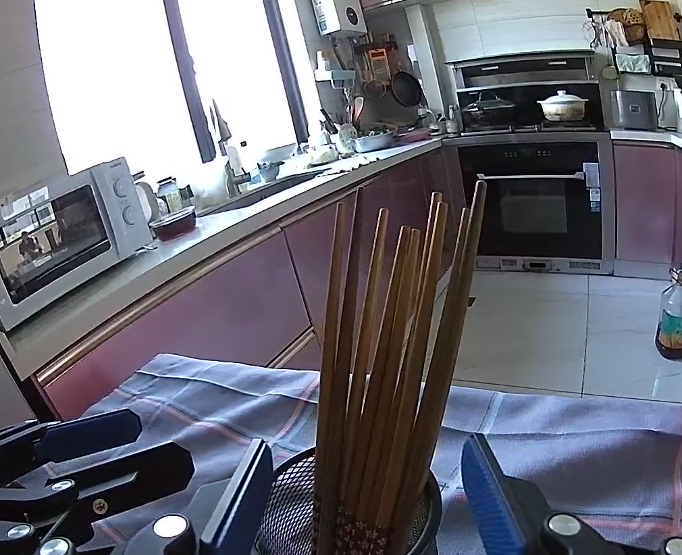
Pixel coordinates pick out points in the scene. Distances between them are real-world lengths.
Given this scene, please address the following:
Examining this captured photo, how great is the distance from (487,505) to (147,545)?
2.95 inches

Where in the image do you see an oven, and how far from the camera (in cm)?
(539, 201), 194.2 cm

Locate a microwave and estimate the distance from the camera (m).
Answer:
[59,235], 0.755 m

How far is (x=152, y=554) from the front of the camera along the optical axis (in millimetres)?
57

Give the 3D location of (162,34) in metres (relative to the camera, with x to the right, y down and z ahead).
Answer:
(-0.759, -1.066, 1.434)

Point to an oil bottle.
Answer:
[678, 320]

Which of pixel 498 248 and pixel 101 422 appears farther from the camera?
pixel 498 248

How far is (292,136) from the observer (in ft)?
7.26

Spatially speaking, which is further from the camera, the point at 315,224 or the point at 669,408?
the point at 315,224

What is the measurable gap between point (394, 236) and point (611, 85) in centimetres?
164.6

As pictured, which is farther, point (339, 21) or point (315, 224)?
point (339, 21)

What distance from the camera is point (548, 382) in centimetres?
129.5

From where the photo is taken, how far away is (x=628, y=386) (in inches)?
45.32

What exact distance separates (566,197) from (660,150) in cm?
57.0

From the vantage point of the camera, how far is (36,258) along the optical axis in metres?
0.71

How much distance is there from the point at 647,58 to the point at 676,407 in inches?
95.82

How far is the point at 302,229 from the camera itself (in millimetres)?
1150

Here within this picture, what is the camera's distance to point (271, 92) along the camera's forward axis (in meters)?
2.05

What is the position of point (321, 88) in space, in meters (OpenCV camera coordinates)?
(-0.115, -1.043, 2.110)

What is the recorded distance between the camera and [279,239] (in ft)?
3.52
